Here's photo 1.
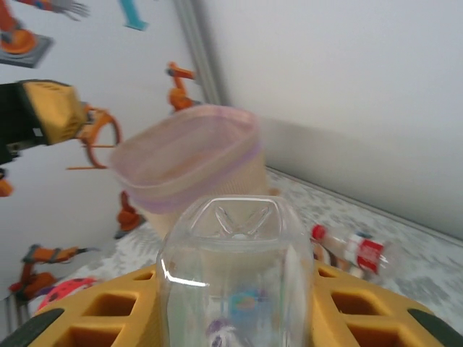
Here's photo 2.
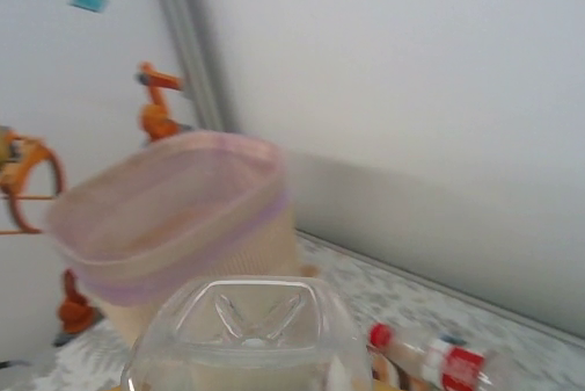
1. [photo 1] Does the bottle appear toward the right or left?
right
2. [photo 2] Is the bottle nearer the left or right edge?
right
